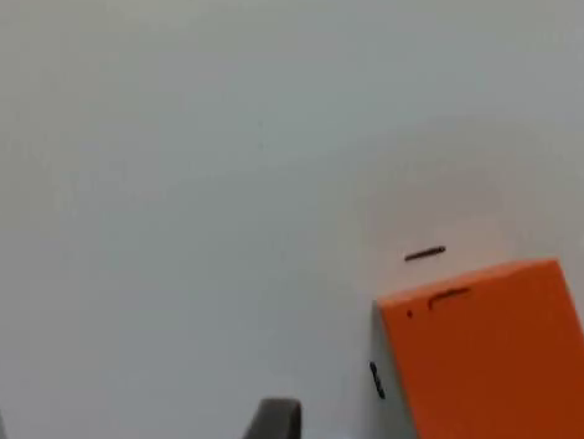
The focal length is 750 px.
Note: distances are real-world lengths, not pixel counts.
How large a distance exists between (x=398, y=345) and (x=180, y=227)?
0.093 m

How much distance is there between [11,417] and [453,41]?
0.626 feet

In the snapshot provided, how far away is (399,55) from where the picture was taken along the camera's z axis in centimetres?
25.5

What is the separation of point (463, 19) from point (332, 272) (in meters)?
0.095

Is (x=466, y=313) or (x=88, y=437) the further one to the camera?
(x=88, y=437)

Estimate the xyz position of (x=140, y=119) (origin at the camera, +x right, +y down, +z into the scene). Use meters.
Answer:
(-0.051, -0.033, 0.258)

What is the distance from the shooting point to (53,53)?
26.4cm

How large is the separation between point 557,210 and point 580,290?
0.027 metres

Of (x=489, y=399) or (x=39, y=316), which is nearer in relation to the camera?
(x=489, y=399)

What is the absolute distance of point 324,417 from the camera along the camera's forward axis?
241 millimetres

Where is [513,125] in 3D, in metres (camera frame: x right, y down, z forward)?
(0.073, -0.031, 0.249)

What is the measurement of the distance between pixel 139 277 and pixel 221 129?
5.6 centimetres

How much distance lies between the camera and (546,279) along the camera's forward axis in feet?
0.627

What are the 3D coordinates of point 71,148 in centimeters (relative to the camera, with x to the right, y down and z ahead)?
(-7.4, -2.4, 25.8)

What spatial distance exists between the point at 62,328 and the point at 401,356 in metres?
0.119

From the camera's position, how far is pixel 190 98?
25.8 cm

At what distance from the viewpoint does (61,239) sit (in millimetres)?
254

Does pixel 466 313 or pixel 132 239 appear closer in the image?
pixel 466 313

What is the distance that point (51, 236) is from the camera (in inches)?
10.03

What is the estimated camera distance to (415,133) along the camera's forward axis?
251mm

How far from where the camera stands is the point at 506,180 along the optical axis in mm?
246
